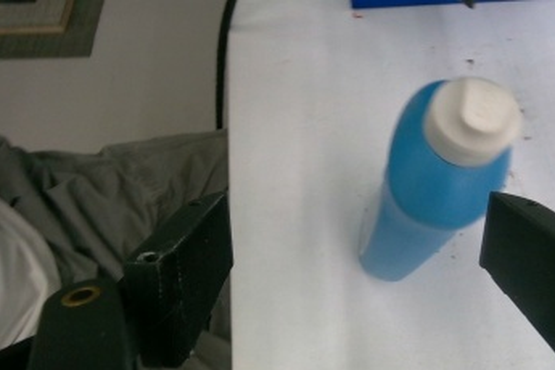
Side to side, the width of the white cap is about 3.1 cm.
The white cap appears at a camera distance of 12.3 cm.
